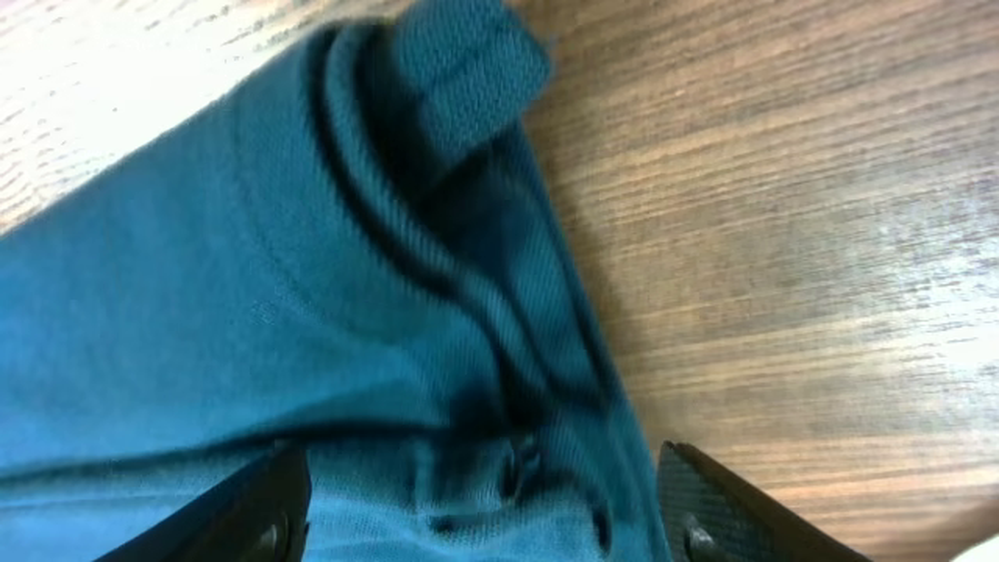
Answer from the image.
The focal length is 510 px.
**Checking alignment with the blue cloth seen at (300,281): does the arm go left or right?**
left

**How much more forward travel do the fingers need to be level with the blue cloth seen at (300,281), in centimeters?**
0.6

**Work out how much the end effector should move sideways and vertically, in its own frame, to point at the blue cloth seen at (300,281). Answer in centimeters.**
left by 3.3, up by 3.5

